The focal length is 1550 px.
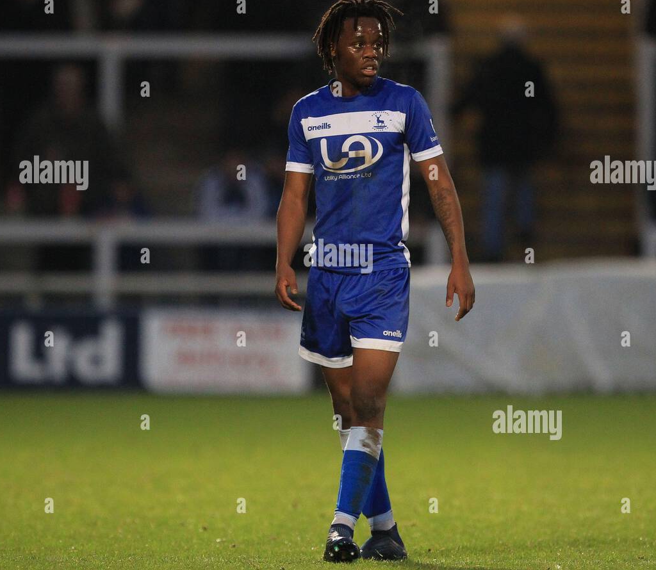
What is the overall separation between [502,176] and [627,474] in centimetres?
600

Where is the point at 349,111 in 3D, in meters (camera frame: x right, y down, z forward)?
(0.09, -0.70, 6.20)

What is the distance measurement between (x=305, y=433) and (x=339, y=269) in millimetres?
5231

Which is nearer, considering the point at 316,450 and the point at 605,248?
the point at 316,450

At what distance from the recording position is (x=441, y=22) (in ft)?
48.4

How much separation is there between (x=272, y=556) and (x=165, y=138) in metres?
10.2

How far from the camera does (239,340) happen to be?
1436 centimetres

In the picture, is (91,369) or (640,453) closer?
(640,453)

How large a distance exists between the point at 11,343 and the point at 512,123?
511cm

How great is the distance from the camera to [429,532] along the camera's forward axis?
701cm

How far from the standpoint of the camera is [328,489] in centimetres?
855

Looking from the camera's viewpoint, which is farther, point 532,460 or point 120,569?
point 532,460

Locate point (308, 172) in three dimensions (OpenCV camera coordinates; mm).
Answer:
(-80, -460, 6357)

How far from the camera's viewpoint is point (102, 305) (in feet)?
48.5

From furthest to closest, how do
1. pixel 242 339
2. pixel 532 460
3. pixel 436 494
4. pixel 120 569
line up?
pixel 242 339 → pixel 532 460 → pixel 436 494 → pixel 120 569

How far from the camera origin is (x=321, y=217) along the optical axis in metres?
6.30

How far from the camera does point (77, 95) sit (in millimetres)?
14423

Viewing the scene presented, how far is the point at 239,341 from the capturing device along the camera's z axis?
47.1 ft

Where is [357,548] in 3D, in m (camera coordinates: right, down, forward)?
(0.11, 1.03, 6.08)

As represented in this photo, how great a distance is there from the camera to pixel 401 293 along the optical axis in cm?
623

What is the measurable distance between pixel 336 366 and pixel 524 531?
1388 mm

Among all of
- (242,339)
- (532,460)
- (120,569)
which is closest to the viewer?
(120,569)

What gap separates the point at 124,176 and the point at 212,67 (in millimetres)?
1634
